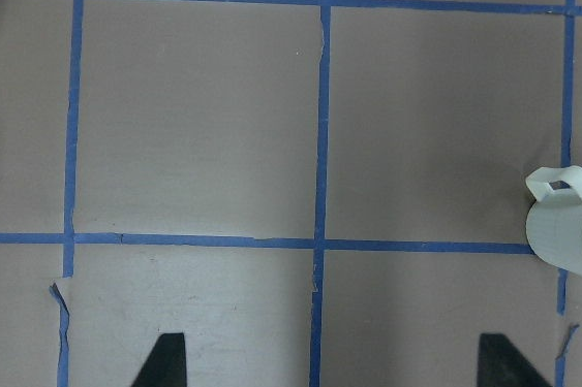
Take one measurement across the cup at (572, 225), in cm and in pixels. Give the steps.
True span ≈ 9.1 cm
Endpoints: (572, 166), (572, 271)
Span in pixels = 271 - 166 = 105 px
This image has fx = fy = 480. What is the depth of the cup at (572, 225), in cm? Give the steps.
Depth = focal length × true span / span in pixels = 480 × 9.1 / 105 = 41.6 cm
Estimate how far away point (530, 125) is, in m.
0.473
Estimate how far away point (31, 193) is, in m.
0.460
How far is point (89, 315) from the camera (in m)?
0.460
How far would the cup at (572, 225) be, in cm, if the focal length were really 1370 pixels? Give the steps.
Depth = focal length × true span / span in pixels = 1370 × 9.1 / 105 = 118.7 cm
